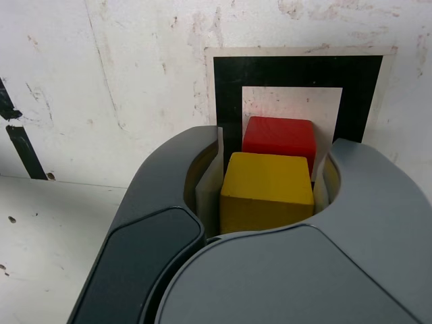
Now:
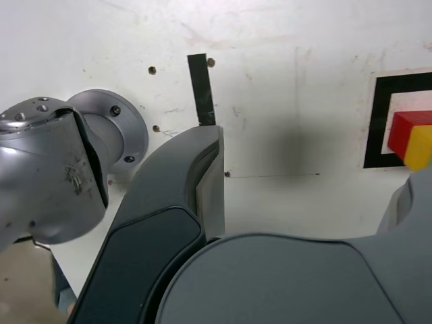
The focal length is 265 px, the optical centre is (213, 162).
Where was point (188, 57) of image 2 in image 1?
out of view
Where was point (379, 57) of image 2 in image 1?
[212, 22]
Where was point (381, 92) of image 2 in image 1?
[224, 82]
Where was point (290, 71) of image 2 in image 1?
[85, 36]
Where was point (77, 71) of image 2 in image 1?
out of view
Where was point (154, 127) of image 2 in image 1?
out of view
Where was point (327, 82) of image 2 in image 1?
[142, 58]
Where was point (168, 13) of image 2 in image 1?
out of view
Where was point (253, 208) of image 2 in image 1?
[95, 221]
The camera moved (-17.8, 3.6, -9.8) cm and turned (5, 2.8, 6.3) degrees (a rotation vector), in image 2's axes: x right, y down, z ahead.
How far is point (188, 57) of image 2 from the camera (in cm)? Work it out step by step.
Match in image 1: out of view, so can't triangulate
Depth by eye ~ 27.2 cm
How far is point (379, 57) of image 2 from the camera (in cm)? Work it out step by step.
Match in image 1: (212, 22)
Lens distortion: small
Without the rotation = (212, 22) rotated by (-5, -2.8, -6.3) degrees = (186, 52)
Disparity in x = 186 - 379 = -193 px
Pixels from centre = 186 - 213 = -27 px
Depth = (focal length * move right - pixels from centre * move ahead) / disparity = (265 * (-17.8) - (-27) * (-9.8)) / (-193) = (-4717 - 264.6) / (-193) = -4981.6 / (-193) = 25.8 cm
